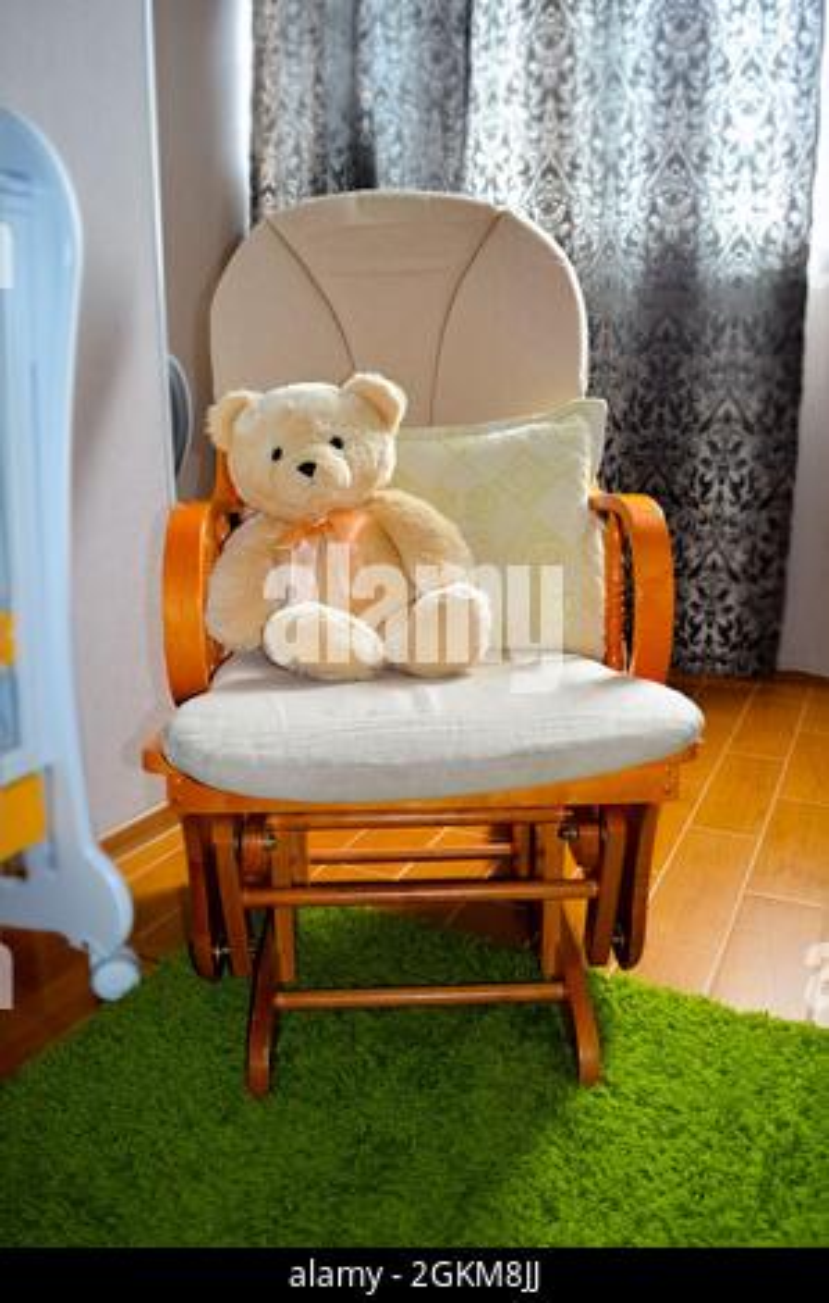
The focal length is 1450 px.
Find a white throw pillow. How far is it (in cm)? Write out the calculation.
Location: (525, 508)
Opposite edges: (469, 425), (603, 655)
Size in pixels = sqrt((603 - 469)^2 + (655 - 425)^2) = 266 px
Physical size: about 31.8 cm
Depth = focal length * physical size / size in pixels = 1450 * 31.8 / 266 = 173.3 cm
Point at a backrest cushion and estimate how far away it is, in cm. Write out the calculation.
Location: (406, 306)
Opposite edges: (217, 289), (583, 322)
Size in pixels = sqrt((583 - 217)^2 + (322 - 289)^2) = 367 px
Physical size: about 47.5 cm
Depth = focal length * physical size / size in pixels = 1450 * 47.5 / 367 = 187.7 cm
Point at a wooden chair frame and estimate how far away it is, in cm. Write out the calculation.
Location: (511, 819)
Opposite edges: (189, 841), (677, 785)
Size in pixels = sqrt((677 - 189)^2 + (841 - 785)^2) = 491 px
Physical size: about 52.4 cm
Depth = focal length * physical size / size in pixels = 1450 * 52.4 / 491 = 154.7 cm
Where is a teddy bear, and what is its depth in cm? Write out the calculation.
Location: (336, 541)
Opposite edges: (253, 392), (417, 675)
Size in pixels = sqrt((417 - 253)^2 + (675 - 392)^2) = 327 px
Physical size: about 37.2 cm
Depth = focal length * physical size / size in pixels = 1450 * 37.2 / 327 = 165.0 cm
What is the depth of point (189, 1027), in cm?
162.4
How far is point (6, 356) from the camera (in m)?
1.23
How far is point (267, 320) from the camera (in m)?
1.87
